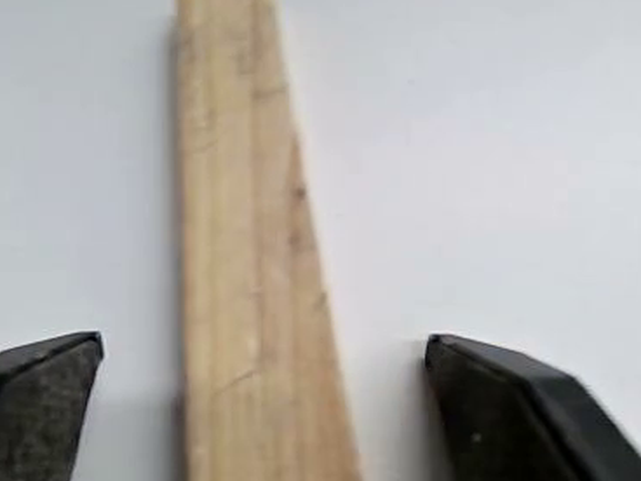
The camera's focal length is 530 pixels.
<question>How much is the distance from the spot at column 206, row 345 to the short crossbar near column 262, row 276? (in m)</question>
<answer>0.02 m</answer>
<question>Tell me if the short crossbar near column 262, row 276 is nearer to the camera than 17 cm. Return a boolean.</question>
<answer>True</answer>
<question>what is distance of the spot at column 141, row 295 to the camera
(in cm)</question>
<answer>11 cm</answer>
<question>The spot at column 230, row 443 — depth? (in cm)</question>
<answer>8 cm</answer>
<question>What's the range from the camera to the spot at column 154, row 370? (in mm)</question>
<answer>100 mm</answer>
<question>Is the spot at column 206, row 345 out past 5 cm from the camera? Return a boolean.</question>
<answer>True</answer>
